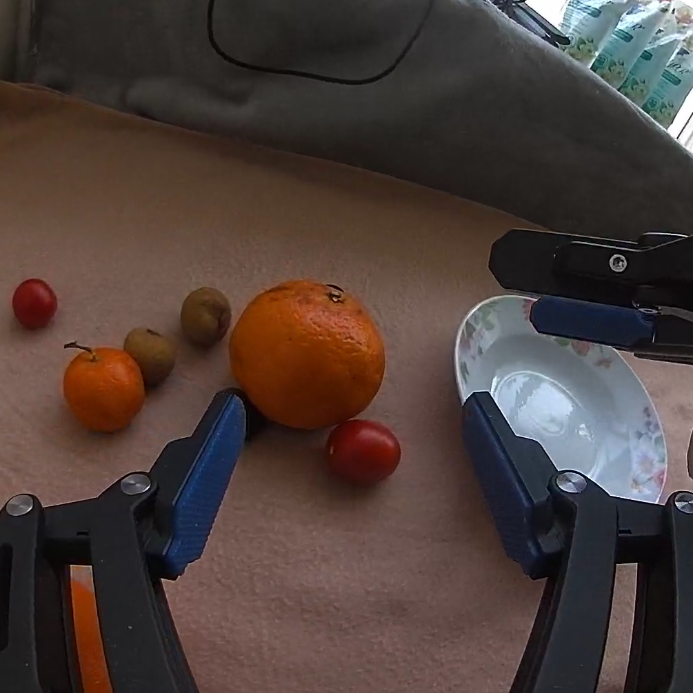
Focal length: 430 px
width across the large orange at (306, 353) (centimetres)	7
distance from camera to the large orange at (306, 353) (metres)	0.17
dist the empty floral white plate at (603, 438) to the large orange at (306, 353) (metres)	0.22
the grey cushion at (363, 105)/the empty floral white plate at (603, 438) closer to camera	empty floral white plate
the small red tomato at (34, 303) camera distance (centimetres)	17
